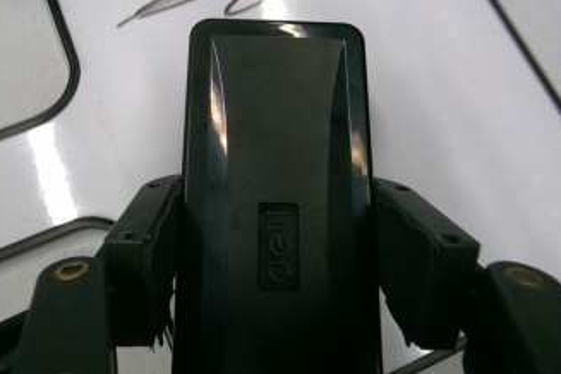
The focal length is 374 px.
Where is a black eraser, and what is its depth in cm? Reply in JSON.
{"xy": [275, 218], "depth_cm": 8.2}
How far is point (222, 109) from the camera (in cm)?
8.7
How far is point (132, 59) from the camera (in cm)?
13.6
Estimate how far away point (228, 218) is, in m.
0.082
